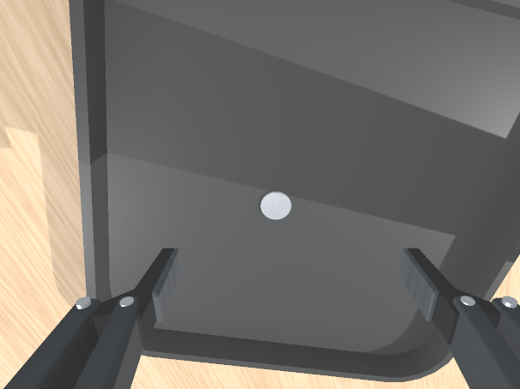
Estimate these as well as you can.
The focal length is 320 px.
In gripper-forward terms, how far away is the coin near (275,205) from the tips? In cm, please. 9.0 cm.
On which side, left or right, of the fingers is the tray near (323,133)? Right.
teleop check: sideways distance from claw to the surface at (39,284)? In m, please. 0.204 m to the left.
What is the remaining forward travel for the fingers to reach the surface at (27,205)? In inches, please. 3.6 in.
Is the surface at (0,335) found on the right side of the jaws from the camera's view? Nope.
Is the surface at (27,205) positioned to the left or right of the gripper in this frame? Left.
